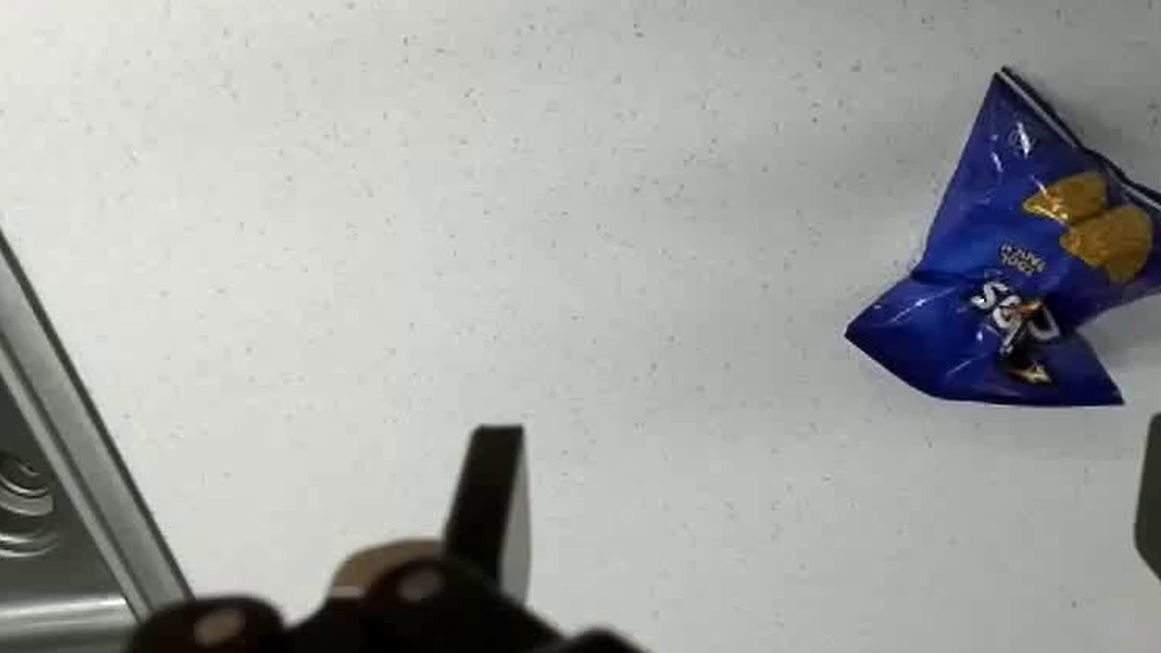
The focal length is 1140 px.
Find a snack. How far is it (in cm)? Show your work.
Location: (1056, 240)
Opposite edges: (942, 397), (1116, 168)
Size in pixels = sqrt((1116 - 942)**2 + (397 - 168)**2) = 288 px
Real size ~ 12.6 cm
Distance = focal length * real size / size in pixels = 1140 * 12.6 / 288 = 49.9 cm
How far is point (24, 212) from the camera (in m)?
0.601
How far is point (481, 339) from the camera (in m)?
0.612
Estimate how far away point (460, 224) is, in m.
0.579
